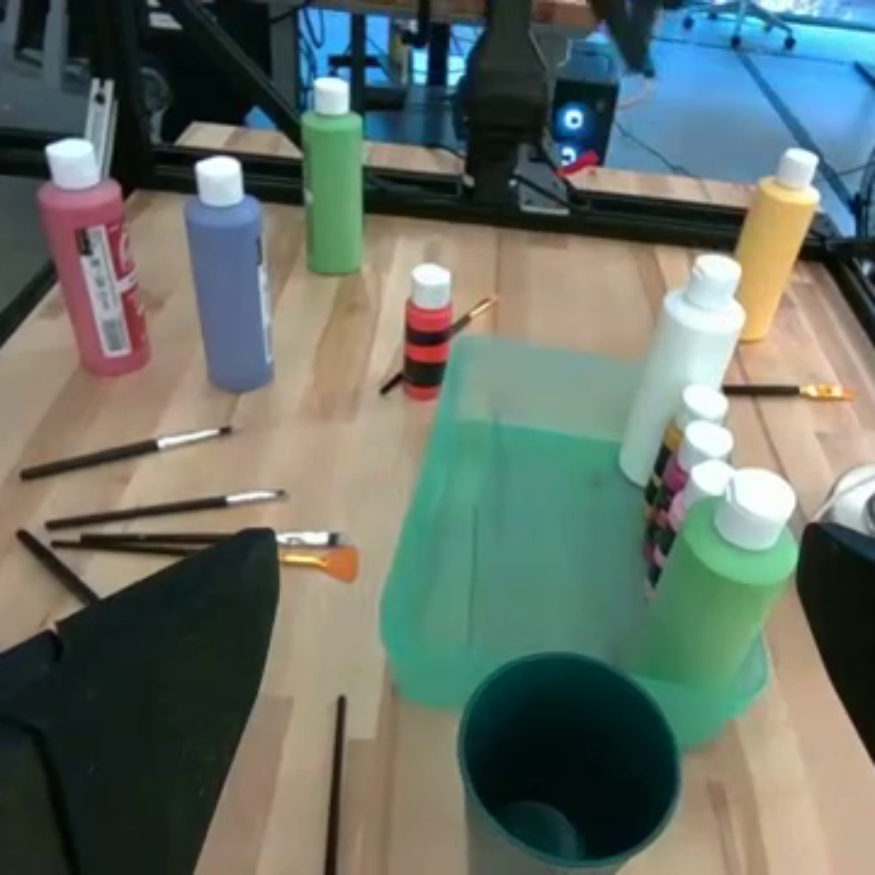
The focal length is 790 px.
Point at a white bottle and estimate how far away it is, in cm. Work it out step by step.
Location: (691, 343)
Edge pixels: (648, 360), (720, 382)
Size in the image = √((720 - 648)² + (382 - 360)²) = 75 px
Real size ≈ 4.5 cm
Distance from the camera = focal length · real size / size in the image = 790 · 4.5 / 75 = 47.4 cm
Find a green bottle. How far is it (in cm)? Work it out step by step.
Location: (329, 125)
Edge pixels: (330, 78), (335, 273)
Size in the image = √((335 - 330)² + (273 - 78)²) = 195 px
Real size ≈ 16.3 cm
Distance from the camera = focal length · real size / size in the image = 790 · 16.3 / 195 = 66.0 cm
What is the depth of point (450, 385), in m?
0.52
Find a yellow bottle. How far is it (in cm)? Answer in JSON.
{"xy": [783, 207], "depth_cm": 62.2}
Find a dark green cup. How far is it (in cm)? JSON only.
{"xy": [567, 744], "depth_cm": 34.3}
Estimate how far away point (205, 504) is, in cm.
49.1
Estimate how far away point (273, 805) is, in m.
0.36
